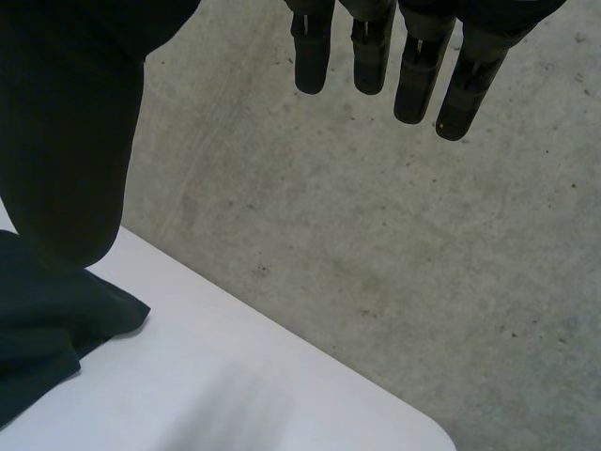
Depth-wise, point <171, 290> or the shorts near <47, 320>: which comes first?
The shorts near <47, 320> is closer.

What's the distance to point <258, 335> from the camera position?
Estimated at 625 mm.

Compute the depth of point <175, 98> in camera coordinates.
Roughly 682 mm.

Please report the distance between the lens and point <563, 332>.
609 mm.

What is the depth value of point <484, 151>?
Roughly 594 mm from the viewpoint.

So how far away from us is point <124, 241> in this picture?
682 mm or so.

